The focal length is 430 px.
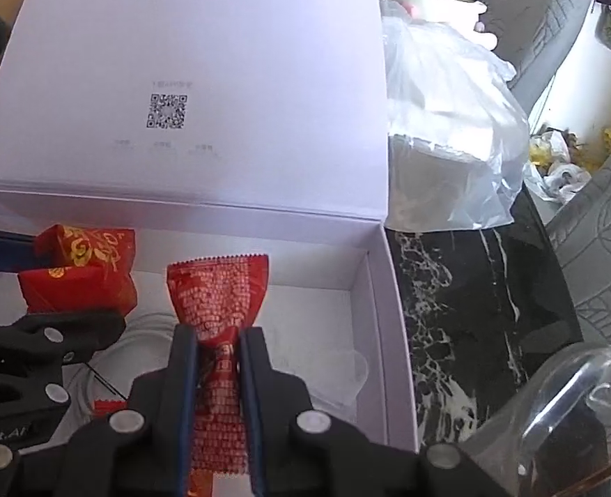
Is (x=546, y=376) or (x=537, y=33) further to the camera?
(x=537, y=33)

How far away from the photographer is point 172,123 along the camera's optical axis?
19.6 centimetres

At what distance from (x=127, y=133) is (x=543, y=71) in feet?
1.491

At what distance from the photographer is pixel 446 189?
240mm

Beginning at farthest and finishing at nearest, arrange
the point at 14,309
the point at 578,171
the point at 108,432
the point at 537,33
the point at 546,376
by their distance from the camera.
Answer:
the point at 578,171 → the point at 537,33 → the point at 14,309 → the point at 546,376 → the point at 108,432

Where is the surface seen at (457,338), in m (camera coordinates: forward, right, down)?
(0.239, 0.091, 0.053)

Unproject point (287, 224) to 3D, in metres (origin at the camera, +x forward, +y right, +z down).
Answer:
(0.207, -0.009, -0.011)

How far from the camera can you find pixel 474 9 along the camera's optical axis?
35.9 cm

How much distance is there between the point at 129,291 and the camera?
16.6 centimetres

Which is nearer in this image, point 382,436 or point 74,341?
point 74,341

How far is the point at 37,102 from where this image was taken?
189 mm

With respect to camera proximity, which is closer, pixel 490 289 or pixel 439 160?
pixel 439 160

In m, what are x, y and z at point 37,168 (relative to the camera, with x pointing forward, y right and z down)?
(0.186, -0.136, -0.041)

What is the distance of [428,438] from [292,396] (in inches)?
5.55

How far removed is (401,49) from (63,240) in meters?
0.206

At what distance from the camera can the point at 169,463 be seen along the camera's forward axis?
0.067 metres

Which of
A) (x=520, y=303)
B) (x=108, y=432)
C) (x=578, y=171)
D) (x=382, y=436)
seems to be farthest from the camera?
(x=578, y=171)

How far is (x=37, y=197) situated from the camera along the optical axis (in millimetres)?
188

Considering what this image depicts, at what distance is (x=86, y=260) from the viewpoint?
0.496 ft

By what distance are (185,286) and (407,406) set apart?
90mm

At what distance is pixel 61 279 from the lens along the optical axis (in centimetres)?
13.8

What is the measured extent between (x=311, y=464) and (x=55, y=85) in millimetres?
221

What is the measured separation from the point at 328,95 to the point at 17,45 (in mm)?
185
